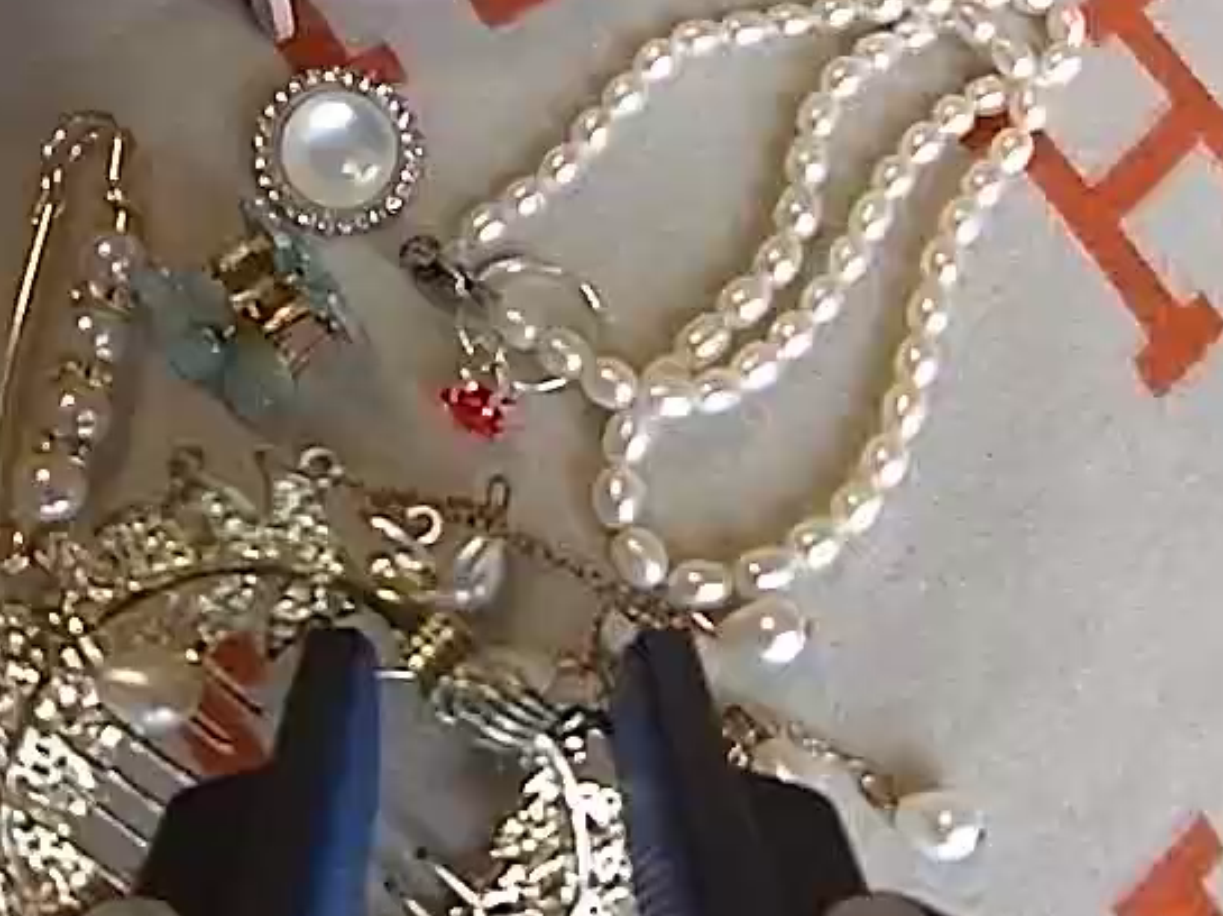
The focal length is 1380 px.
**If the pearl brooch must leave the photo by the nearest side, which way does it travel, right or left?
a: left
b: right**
a

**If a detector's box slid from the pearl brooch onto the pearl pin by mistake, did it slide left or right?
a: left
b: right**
a

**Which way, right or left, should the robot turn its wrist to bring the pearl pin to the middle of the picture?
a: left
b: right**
a

